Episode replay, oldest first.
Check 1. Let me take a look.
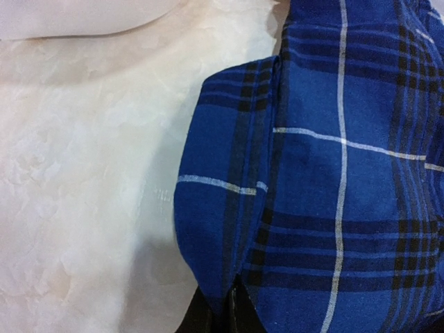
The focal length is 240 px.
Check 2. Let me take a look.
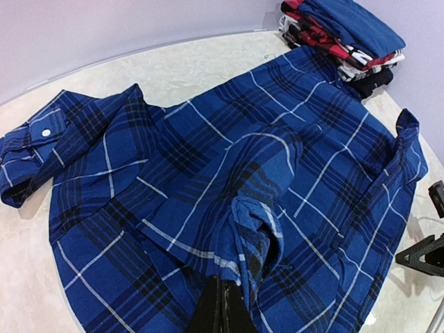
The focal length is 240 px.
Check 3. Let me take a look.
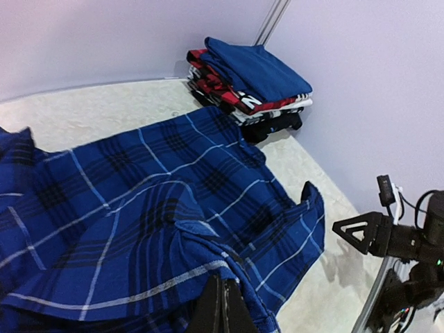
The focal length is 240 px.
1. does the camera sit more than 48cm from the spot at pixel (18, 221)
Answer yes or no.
No
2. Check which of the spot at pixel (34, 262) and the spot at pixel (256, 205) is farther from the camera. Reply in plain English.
The spot at pixel (256, 205), it's more distant.
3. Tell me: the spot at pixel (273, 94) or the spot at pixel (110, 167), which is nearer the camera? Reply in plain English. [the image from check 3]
The spot at pixel (110, 167) is in front.
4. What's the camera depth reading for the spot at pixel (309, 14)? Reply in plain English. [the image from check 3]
The spot at pixel (309, 14) sits about 56.2cm away.
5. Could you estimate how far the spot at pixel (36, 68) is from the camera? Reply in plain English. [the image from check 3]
That's 35.0cm.
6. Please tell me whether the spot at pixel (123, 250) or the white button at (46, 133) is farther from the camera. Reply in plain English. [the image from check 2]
The white button at (46, 133) is further.
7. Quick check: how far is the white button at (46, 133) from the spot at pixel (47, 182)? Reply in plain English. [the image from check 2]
About 7.3cm.
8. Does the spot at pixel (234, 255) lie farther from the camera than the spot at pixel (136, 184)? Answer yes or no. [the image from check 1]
No
